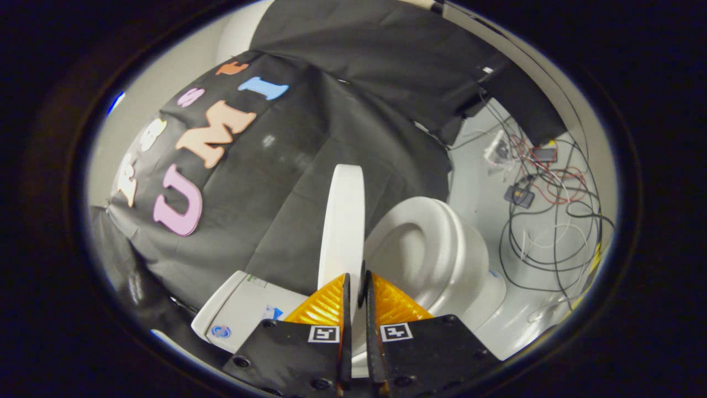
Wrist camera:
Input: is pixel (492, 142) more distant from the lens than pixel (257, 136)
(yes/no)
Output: No
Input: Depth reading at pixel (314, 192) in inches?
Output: 25.7 in
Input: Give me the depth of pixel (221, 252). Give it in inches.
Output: 20.4 in
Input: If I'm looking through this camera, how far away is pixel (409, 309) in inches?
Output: 3.4 in
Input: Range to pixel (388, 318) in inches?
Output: 3.1 in
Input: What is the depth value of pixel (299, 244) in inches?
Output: 24.0 in
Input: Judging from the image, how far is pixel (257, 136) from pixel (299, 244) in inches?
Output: 20.1 in
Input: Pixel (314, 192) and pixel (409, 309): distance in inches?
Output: 24.0 in
